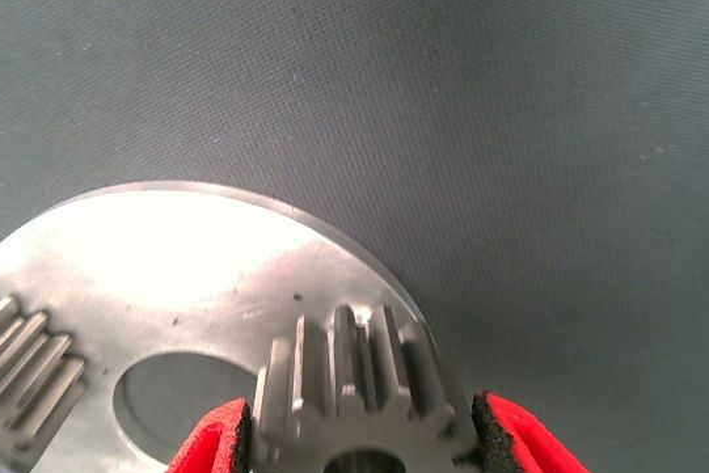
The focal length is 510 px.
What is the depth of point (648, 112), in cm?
10.2
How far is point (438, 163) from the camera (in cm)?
11.0
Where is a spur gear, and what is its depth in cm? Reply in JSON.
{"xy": [364, 440], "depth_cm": 8.3}
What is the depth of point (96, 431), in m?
0.151
